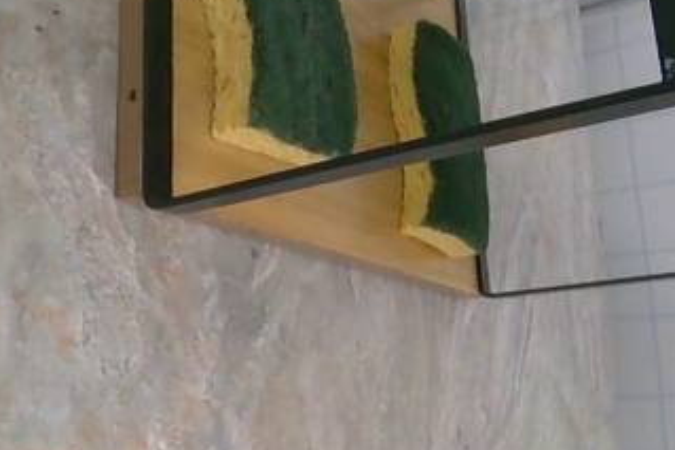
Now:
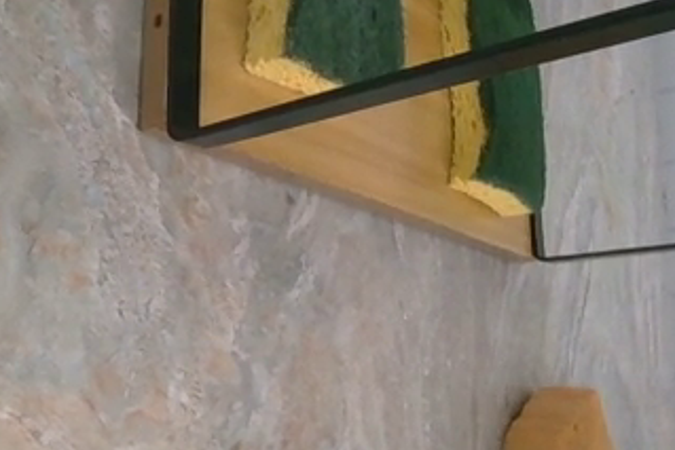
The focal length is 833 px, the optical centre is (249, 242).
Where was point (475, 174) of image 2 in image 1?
[424, 220]
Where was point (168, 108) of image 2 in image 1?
[143, 178]
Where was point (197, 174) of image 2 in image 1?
[170, 235]
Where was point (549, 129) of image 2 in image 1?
[491, 170]
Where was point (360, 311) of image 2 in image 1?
[321, 354]
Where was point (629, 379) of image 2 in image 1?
[572, 402]
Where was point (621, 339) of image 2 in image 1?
[563, 364]
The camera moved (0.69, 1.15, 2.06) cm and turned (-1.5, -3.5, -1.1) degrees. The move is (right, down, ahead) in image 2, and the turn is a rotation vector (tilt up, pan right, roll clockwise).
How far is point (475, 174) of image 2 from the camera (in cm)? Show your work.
In image 1: (424, 220)
Lens distortion: small
With the camera's turn undone = (424, 220) rotated by (1.5, 3.5, 1.1) degrees = (479, 202)
Parallax in y = 202 - 174 = 28 px
Pixels from centre = 202 - 242 = -40 px
Depth = (focal length · move down - pixels from centre · move ahead) / parallax = (833 · 1.15 - (-40) · 2.06) / 28 = (957.95 - (-82.4)) / 28 = 1040.35 / 28 = 37.2 cm
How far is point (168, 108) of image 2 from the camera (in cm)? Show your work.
In image 1: (143, 178)
Lens distortion: small
With the camera's turn undone = (143, 178) rotated by (1.5, 3.5, 1.1) degrees = (196, 155)
Parallax in y = 155 - 108 = 47 px
Pixels from centre = 155 - 242 = -87 px
Depth = (focal length · move down - pixels from centre · move ahead) / parallax = (833 · 1.15 - (-87) · 2.06) / 47 = (957.95 - (-179.22)) / 47 = 1137.17 / 47 = 24.2 cm
